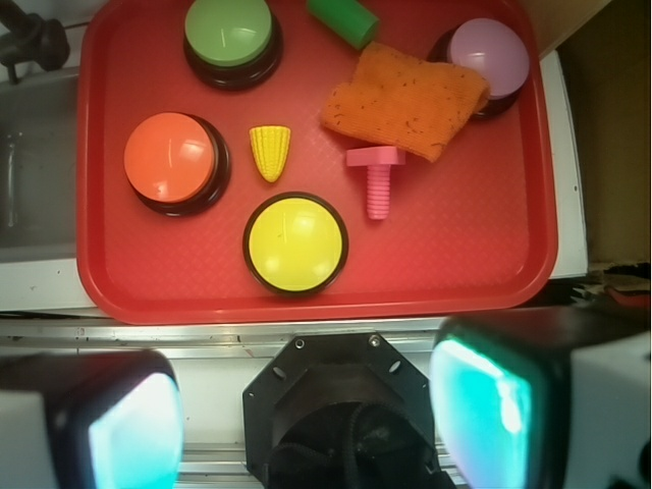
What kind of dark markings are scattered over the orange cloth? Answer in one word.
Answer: Specks
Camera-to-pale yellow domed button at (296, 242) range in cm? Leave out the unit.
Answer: 25.3
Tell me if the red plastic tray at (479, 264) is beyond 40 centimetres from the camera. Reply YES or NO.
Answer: NO
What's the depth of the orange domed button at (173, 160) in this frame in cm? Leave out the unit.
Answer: 25.7
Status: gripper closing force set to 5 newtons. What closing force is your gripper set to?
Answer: My gripper's closing force is set to 5 newtons.
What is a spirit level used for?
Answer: Checking whether a surface is level
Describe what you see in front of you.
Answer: I see a red plastic tray holding several colourful domed buttons, a folded orange cloth, a pink bolt, a small yellow corn-shaped piece and a green cylinder. Part of a grey sink is at the left, and my gripper's glowing blue-green fingertips are at the bottom.
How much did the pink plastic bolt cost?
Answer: I can't tell the bolt's price from a photo.
